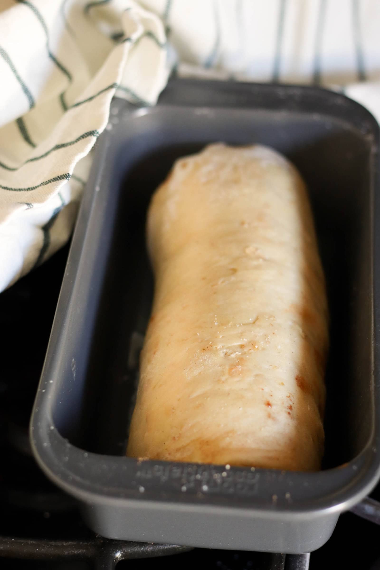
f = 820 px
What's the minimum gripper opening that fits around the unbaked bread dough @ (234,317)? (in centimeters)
8.9
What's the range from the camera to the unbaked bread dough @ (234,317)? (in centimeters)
40.8
